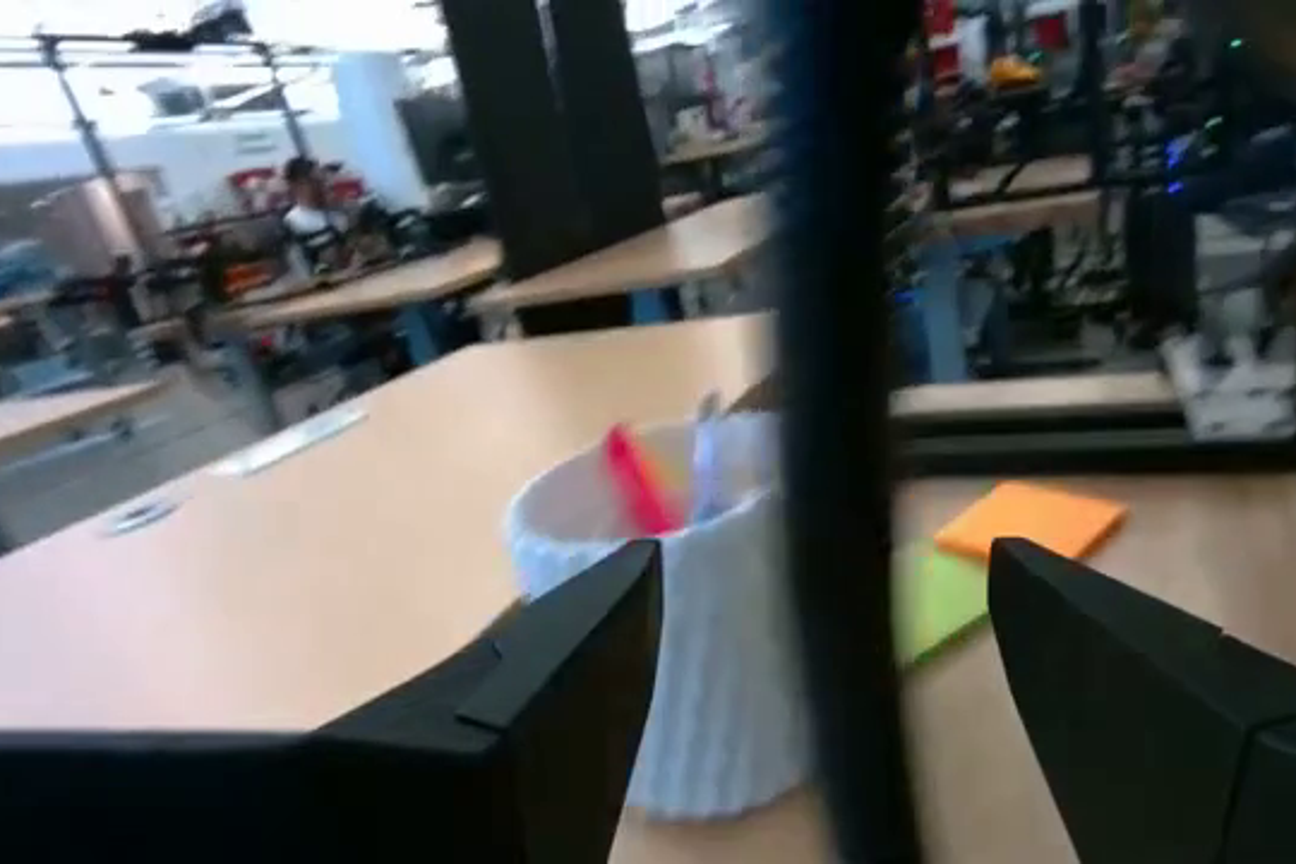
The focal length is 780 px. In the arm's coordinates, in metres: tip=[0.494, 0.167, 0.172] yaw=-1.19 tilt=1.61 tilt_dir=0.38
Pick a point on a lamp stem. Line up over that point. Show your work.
Lamp stem: pixel (834, 433)
Going straight down, the gripper lands at: (837, 574)
Error right in the picture ≈ 0.004 m
Error up in the picture ≈ -0.005 m, after correcting for the viewing angle (in raw pixels, the point is above the landing spot)
Picture right, in the arm's axes = (cos(yaw), sin(yaw)) = (cos(-1.19), sin(-1.19)) = (0.372, -0.928)
Picture up, in the arm's axes = (-sin(yaw), cos(yaw)) = (0.928, 0.372)
Move = error right × picture right + error up × picture up = 0.004 × (0.372, -0.928) + (-0.005) × (0.928, 0.372) = (-0.003, -0.006) m
New position = tip + move = (0.494, 0.167) + (-0.003, -0.006) = (0.491, 0.161) m
Distance to move = √((-0.003)² + (-0.006)²) = 0.007 m
Already lined up (within 0.02 m)? 0.007 < 0.02, so yes
